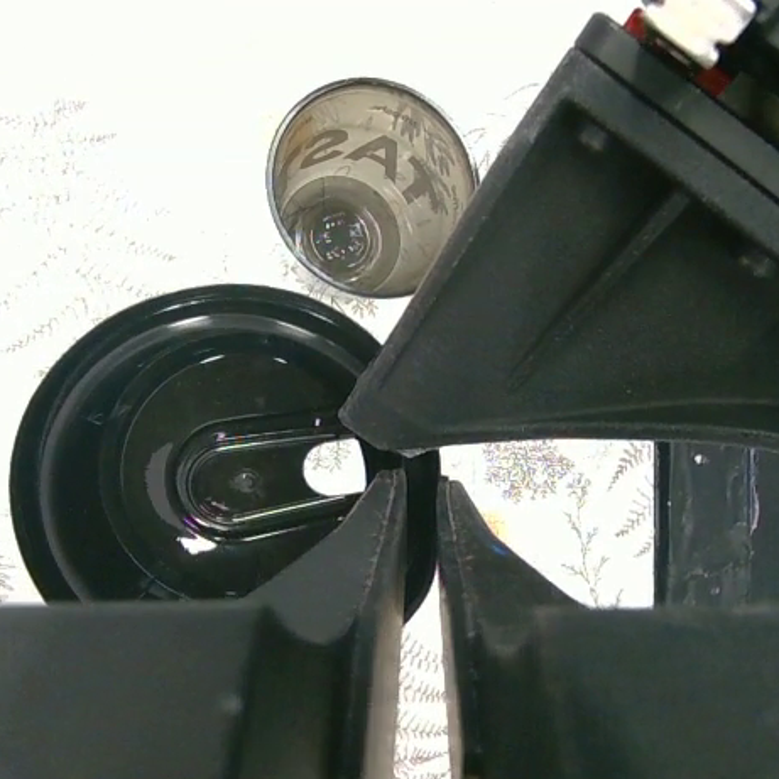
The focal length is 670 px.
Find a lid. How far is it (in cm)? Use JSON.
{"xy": [168, 431], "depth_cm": 15.7}
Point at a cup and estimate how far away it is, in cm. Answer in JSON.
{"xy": [370, 169], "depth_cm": 33.5}
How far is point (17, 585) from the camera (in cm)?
31.3
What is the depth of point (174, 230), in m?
0.33
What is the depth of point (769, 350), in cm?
10.2
